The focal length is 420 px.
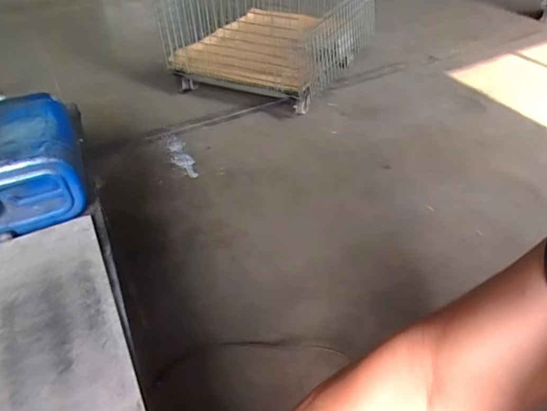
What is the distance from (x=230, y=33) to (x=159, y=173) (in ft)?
2.845

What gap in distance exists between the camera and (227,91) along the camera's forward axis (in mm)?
2644

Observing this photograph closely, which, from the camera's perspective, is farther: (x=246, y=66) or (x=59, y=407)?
(x=246, y=66)

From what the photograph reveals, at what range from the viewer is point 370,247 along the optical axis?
6.721 ft

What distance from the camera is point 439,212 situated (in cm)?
206.7

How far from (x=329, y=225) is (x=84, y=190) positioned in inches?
47.00

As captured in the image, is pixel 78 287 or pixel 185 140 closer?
pixel 78 287

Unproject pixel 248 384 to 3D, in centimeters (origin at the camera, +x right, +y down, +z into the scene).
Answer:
(-8.1, 58.6, 137.0)

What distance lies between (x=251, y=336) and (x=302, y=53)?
1570 mm

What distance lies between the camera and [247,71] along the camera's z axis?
2452 mm

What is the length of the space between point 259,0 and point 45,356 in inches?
78.15

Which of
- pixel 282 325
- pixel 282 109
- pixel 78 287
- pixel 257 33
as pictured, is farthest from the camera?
pixel 282 109

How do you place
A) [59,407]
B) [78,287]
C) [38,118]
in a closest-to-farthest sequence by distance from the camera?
[59,407]
[78,287]
[38,118]

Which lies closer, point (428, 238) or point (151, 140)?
point (428, 238)

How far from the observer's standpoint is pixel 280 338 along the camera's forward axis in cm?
148.6

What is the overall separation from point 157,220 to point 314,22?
5.249ft

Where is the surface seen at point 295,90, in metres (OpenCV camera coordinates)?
(0.129, -0.678, 2.462)

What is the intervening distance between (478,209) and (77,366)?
1882mm

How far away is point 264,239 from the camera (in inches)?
76.11

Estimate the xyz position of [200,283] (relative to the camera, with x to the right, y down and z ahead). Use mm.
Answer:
(-290, 308, 1649)

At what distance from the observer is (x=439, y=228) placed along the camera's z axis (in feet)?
6.671

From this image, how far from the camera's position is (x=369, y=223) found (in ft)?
6.808

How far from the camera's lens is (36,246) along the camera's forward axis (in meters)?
1.179
